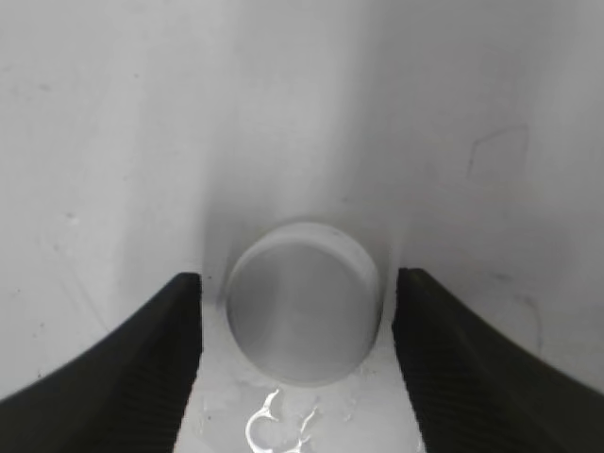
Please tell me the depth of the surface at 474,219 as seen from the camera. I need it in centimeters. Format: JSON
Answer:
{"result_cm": 11.3}
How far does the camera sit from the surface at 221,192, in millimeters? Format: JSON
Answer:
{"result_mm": 121}
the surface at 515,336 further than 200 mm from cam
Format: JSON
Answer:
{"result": false}
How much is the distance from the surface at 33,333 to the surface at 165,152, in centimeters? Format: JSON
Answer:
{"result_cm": 6.7}
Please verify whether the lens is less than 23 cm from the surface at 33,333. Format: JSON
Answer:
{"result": true}
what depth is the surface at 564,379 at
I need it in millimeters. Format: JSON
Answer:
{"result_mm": 73}
